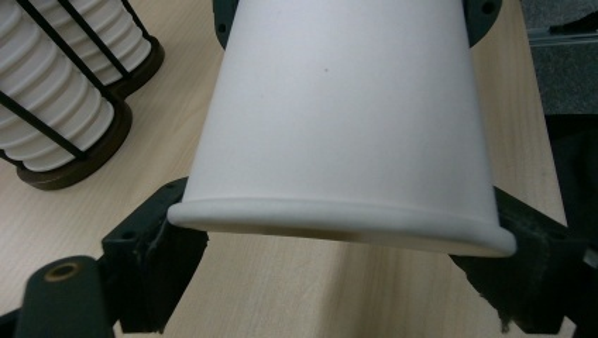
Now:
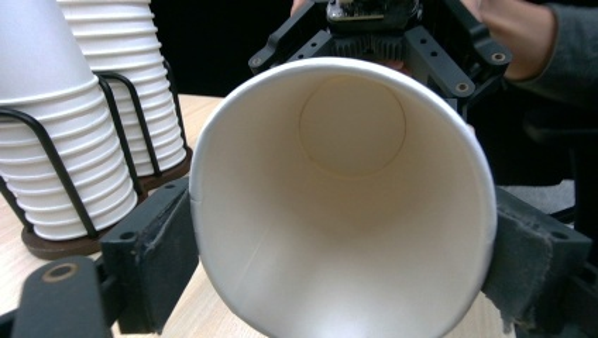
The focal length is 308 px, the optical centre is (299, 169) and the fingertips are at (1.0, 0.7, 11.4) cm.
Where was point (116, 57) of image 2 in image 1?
out of view
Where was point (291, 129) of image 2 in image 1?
out of view
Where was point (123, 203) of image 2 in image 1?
[97, 117]
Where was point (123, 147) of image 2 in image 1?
[67, 53]
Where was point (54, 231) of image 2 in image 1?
[42, 162]
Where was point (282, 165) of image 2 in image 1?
out of view
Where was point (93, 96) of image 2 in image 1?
out of view
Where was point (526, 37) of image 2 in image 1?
out of view
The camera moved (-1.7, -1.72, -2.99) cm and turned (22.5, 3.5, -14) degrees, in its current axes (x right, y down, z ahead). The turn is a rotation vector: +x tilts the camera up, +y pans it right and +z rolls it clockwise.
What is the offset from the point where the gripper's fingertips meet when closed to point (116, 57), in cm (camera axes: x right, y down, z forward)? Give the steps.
Same point in image 1: out of view, so can't triangulate
Depth by eye ≈ 26.9 cm
Right of the camera ≈ -16.2 cm
Down from the camera ≈ -10.0 cm
From the fingertips = (right, down, depth) − fingertips = (-16.2, -10.0, 26.9) − (1.0, 0.7, 11.4) = (-17.2, -10.7, 15.5) cm
If I closed now, would that point be between the fingertips? no
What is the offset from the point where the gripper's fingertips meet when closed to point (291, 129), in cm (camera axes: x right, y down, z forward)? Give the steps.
Same point in image 1: out of view, so can't triangulate
Depth by eye ≈ 11.9 cm
Right of the camera = (x − centre x) × depth ÷ focal length = (291 − 299) × 11.9 ÷ 308 = -0.3 cm
Down from the camera = (y − centre y) × depth ÷ focal length = (129 − 169) × 11.9 ÷ 308 = -1.5 cm
From the fingertips = (right, down, depth) − fingertips = (-0.3, -1.5, 11.9) − (1.0, 0.7, 11.4) = (-1.3, -2.2, 0.5) cm
If I closed now, would that point be between the fingertips? no
